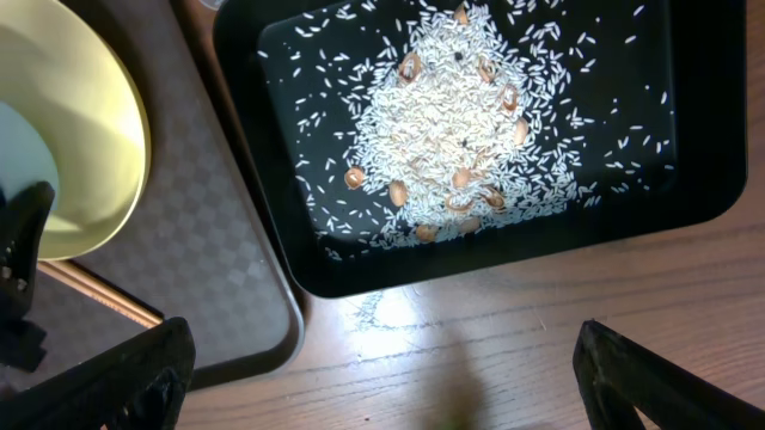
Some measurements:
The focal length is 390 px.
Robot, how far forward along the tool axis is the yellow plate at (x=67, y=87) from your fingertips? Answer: around 20.0 cm
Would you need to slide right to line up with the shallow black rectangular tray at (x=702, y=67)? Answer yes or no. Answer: yes
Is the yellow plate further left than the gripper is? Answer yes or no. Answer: yes
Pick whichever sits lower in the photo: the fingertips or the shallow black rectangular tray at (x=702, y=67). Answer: the fingertips
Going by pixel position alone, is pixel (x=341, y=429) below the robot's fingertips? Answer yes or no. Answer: yes
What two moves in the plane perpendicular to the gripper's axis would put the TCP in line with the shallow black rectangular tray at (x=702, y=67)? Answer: right by 18.4 cm, up by 5.6 cm
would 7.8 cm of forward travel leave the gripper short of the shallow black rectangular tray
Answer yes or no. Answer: yes
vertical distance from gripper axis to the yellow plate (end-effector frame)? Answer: up by 4.0 cm
